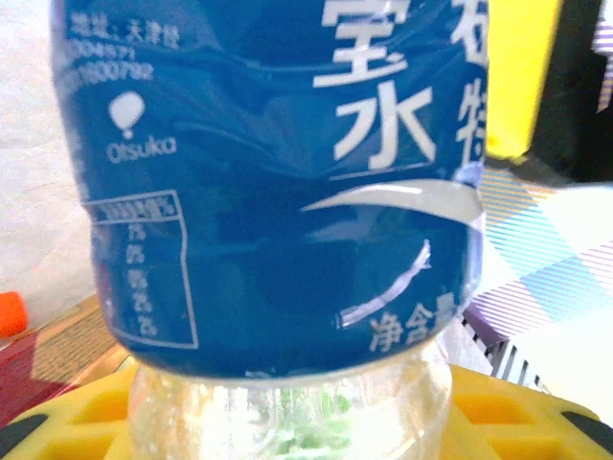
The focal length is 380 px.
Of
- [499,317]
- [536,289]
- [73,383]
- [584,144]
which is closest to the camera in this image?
[584,144]

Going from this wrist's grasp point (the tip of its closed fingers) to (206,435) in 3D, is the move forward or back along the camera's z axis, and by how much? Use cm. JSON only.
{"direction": "back", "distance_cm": 3.7}

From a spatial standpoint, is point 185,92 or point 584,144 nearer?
point 185,92

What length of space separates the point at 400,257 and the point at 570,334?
658 millimetres

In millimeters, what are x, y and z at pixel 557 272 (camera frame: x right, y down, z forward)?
(376, 61, 545)

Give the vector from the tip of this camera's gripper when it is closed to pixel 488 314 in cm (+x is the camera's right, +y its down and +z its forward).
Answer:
(31.6, 10.6, 54.0)

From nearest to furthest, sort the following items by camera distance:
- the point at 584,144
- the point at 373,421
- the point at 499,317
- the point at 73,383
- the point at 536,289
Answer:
the point at 373,421, the point at 584,144, the point at 73,383, the point at 536,289, the point at 499,317

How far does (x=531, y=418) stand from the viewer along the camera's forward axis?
0.197ft

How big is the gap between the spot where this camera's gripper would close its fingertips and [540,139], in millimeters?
104

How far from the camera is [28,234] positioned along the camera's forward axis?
0.30 meters

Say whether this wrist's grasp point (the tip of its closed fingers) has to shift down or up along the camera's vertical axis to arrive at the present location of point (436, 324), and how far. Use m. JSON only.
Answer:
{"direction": "up", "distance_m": 0.019}

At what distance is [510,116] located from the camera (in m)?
0.12

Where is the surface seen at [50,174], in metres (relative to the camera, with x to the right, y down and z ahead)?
(-0.227, -0.051, 0.337)

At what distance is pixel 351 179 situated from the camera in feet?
0.20

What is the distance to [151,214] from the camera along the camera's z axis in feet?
0.20

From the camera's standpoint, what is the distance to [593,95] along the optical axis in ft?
0.40

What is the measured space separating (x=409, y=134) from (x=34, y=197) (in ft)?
1.18

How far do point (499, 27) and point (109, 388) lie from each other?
139 millimetres

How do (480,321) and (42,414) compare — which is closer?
(42,414)

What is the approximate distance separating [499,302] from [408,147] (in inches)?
25.43

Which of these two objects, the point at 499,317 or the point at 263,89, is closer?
the point at 263,89

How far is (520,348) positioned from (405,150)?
691 millimetres

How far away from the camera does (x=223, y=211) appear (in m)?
0.06

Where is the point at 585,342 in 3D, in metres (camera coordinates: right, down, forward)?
(0.426, 0.167, 0.557)

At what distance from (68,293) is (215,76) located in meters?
0.31

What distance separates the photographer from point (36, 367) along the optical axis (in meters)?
0.21

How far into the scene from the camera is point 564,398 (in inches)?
23.89
